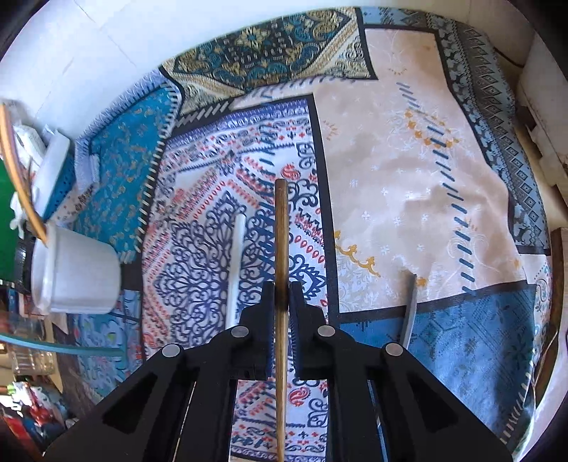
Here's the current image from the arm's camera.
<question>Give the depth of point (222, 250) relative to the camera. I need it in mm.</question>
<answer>165 mm</answer>
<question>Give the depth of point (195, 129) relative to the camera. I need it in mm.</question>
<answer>213 mm</answer>
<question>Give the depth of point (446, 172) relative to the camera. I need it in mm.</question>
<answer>131 mm</answer>
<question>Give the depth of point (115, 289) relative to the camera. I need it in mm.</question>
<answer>180 mm</answer>
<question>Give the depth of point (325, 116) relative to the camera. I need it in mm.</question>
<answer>171 mm</answer>
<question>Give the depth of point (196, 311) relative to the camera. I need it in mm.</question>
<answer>158 mm</answer>
